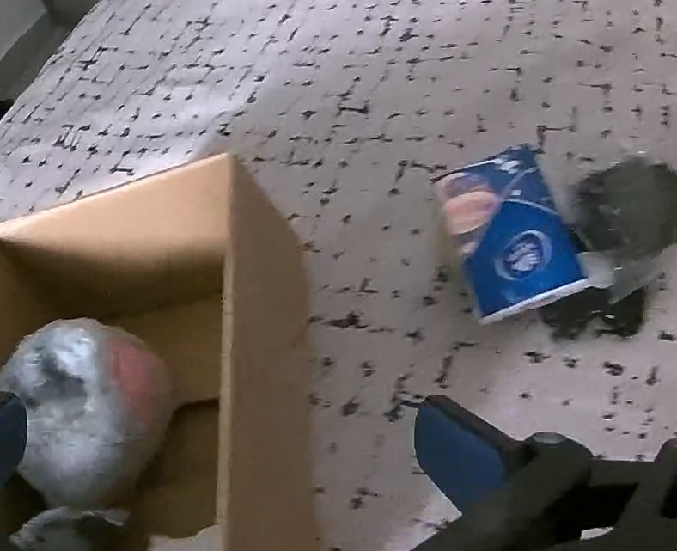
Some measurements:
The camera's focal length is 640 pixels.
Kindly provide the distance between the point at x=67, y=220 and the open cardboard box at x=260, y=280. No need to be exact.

roughly 4 inches

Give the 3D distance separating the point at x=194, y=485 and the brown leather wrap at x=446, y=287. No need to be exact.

can't see any brown leather wrap

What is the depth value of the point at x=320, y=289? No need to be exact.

roughly 13 inches

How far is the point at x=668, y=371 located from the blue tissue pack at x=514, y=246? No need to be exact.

roughly 4 inches

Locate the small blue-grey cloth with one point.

not in view

